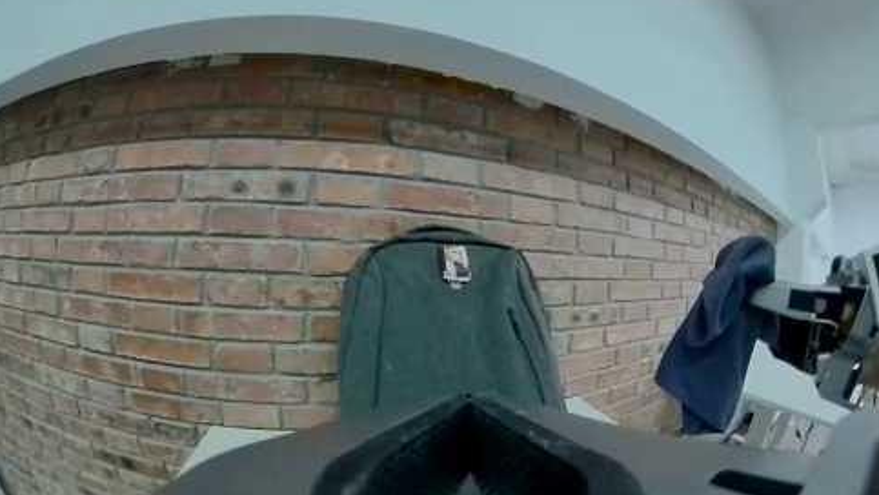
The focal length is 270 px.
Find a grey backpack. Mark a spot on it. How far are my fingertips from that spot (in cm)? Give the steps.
Where the fingertips would meet: at (480, 389), depth ≈ 11.0 cm
Grey backpack: at (443, 317), depth ≈ 34.9 cm
Forward = object depth − fingertip depth = 34.9 − 11.0 = 23.9 cm
Right of the fingertips ≈ -3.3 cm
Down from the fingertips ≈ 1.6 cm
Straight-line distance = √(forward² + right² + down²) = √(23.9² + (-3.3)² + 1.6²) = 24.2 cm
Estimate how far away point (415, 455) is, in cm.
7.4
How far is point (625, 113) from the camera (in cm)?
49.9
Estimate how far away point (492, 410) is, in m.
0.094
